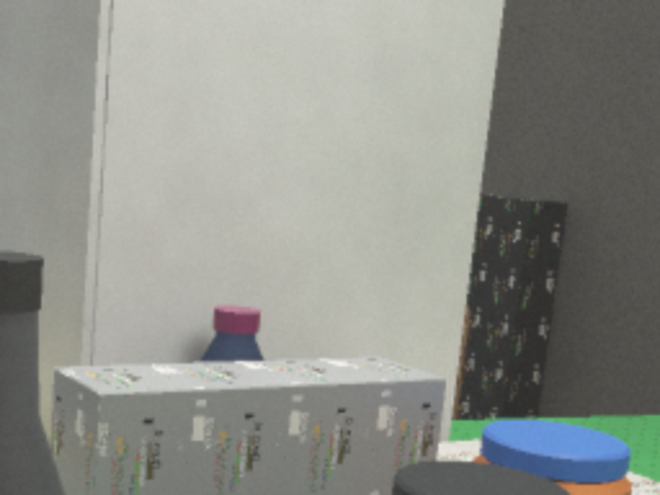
> Estimate the camera's range to the box at x=233, y=485.
About 55.6 cm
> What is the range offset of pixel x=653, y=421 behind pixel x=599, y=449?
About 72.7 cm
> Checking: how far is pixel x=439, y=52 from my camera right now?
About 82.5 cm
> Camera distance of pixel x=434, y=346?
About 86.1 cm
> What is the distance between the camera and pixel x=101, y=341?
About 67.3 cm
> closest to cam between pixel x=323, y=323 and pixel x=558, y=460?
Pixel x=558, y=460
> Between pixel x=653, y=421 and the box at x=233, y=485, what's the distance?
About 85.7 cm
> Estimate the true distance between pixel x=599, y=449 and pixel x=558, y=460.
About 2.9 cm
